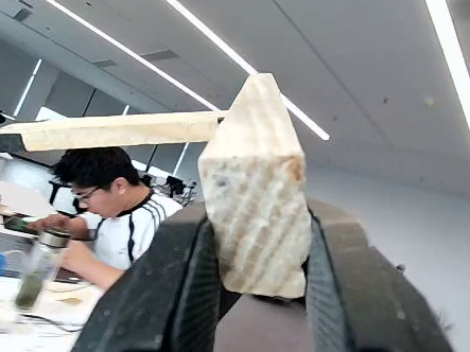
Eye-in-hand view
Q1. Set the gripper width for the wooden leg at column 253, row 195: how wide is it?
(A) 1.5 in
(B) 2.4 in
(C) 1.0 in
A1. C

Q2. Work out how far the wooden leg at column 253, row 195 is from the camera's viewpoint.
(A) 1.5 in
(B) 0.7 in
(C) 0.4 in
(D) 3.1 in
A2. D

